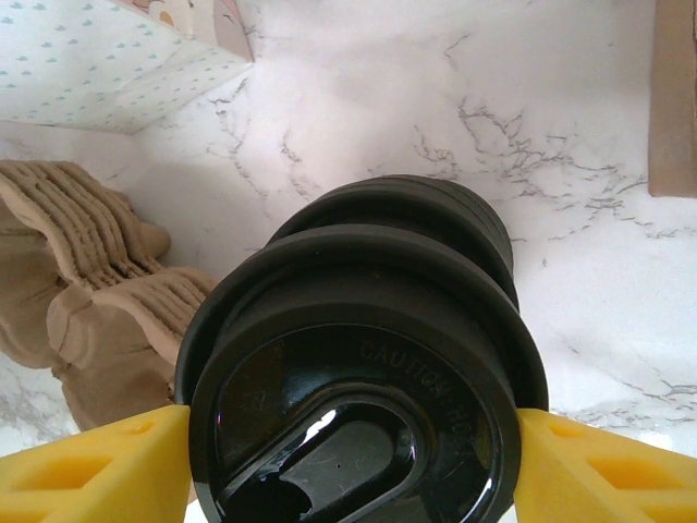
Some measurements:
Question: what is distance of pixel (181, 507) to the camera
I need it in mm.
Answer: I'd estimate 86 mm.

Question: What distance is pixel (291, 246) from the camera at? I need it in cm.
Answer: 9.1 cm from the camera.

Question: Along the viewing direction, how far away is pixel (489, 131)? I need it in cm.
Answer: It's roughly 20.8 cm from the lens.

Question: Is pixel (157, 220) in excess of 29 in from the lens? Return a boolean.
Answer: False

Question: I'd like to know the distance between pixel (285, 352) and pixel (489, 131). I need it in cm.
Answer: 16.7 cm or so.

